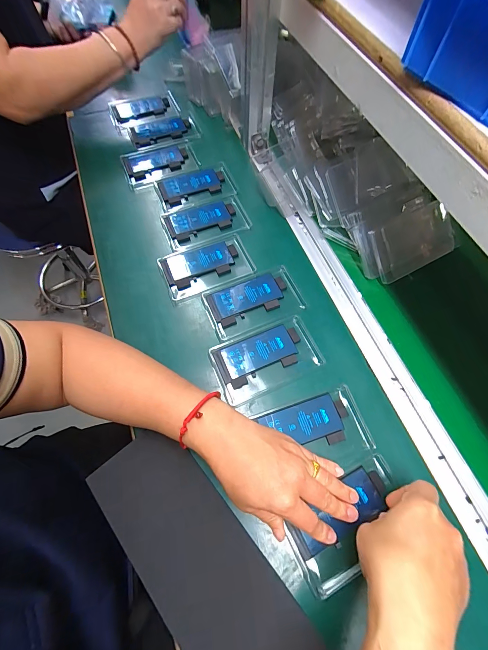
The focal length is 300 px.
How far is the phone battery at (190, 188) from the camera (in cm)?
50.1
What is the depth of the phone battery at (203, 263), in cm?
43.2
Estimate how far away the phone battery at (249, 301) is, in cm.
40.9
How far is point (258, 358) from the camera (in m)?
0.37
